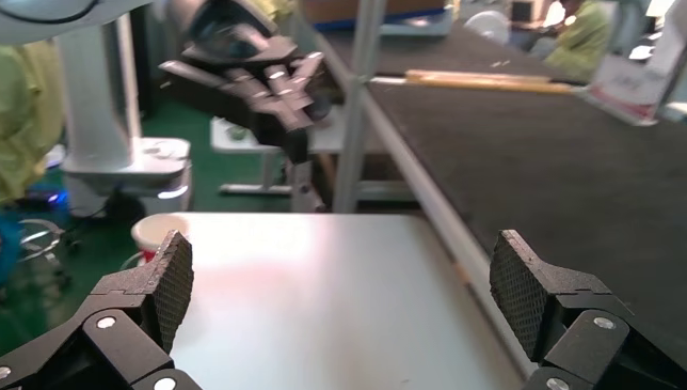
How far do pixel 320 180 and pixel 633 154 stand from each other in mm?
1014

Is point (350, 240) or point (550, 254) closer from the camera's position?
point (550, 254)

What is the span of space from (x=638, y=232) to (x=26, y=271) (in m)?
2.15

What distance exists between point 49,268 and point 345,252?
5.310ft

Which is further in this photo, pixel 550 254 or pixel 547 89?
pixel 547 89

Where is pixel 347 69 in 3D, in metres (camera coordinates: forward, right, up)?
(1.246, 0.007, 0.328)

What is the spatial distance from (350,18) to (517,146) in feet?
3.59

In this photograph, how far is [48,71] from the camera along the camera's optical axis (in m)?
1.50

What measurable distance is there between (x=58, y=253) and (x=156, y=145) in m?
0.76

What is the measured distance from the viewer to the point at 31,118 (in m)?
1.42

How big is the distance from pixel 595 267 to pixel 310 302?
1.404 ft

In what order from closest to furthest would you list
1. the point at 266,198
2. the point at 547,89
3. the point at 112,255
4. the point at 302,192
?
the point at 547,89, the point at 302,192, the point at 112,255, the point at 266,198

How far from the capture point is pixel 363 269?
877mm

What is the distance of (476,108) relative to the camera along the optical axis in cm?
102.8

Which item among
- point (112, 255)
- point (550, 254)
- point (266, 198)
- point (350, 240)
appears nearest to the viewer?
point (550, 254)

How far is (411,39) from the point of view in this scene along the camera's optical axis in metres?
1.73

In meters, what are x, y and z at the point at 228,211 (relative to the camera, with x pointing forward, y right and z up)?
(2.513, -0.631, -0.088)

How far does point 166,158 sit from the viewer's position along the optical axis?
234.0 centimetres

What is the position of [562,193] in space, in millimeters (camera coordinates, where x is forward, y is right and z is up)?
(694, 315, 1)

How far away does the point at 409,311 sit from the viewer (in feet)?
2.58

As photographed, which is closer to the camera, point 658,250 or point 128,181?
point 658,250

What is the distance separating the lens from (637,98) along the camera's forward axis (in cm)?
108.2

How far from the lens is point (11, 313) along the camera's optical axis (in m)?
1.66
